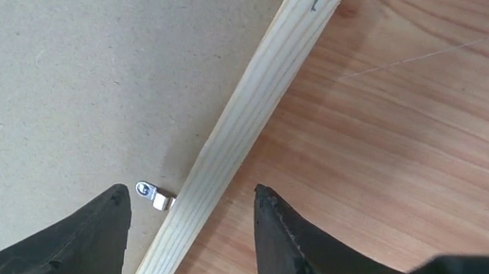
Operator: Determine whether the gripper is lined up with the metal clip at pixel <161, 198> to a tolerance of 0.57 inches.
Robot: no
Operator: Range to the metal clip at pixel <161, 198> in inches? Just the number.
Robot: 7.0
